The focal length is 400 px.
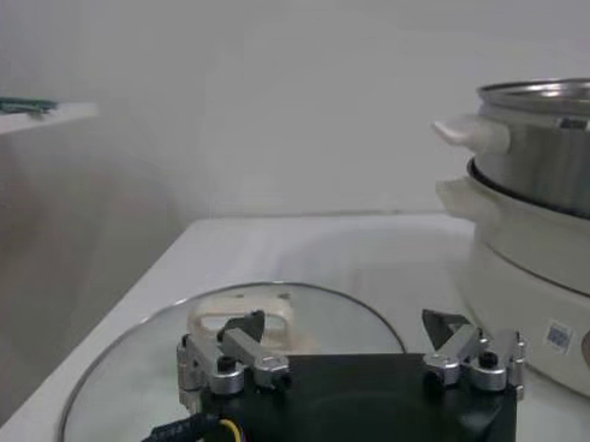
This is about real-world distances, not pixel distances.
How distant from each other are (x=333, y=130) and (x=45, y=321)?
0.71 m

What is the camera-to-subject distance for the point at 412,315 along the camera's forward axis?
0.41m

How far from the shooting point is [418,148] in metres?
0.63

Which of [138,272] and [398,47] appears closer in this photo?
[398,47]

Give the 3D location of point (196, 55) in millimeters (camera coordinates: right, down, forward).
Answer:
(-151, -254, 621)

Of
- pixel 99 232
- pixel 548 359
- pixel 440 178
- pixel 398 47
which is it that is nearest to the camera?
pixel 548 359

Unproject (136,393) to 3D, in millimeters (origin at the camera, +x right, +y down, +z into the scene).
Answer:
(-131, 143, 335)

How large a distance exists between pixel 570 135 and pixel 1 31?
782 millimetres

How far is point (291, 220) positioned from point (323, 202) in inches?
2.56

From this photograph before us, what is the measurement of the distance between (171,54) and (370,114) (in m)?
0.32

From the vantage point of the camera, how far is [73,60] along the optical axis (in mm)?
646

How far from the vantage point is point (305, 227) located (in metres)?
0.64

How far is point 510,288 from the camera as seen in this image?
0.31 meters

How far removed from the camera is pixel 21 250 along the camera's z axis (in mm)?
787

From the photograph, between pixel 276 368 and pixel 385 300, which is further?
pixel 385 300

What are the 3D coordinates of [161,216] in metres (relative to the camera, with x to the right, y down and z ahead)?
(-0.239, -0.007, 0.730)

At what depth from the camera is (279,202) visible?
27.41 inches

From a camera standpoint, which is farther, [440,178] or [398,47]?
[440,178]

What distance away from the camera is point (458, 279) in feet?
1.52

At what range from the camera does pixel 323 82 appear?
61.2 cm

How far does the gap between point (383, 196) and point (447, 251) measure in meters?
0.17

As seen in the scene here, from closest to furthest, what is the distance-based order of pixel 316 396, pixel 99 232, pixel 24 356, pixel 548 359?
pixel 316 396 → pixel 548 359 → pixel 99 232 → pixel 24 356

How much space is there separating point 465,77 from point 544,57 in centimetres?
11.8
